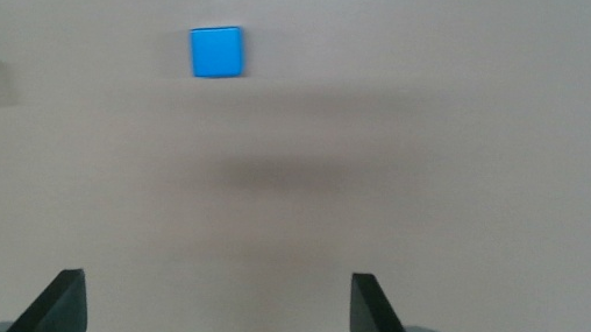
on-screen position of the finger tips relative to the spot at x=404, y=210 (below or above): Below.
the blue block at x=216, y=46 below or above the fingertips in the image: Above.
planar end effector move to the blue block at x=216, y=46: Left: 2.2 cm, up: 9.9 cm.
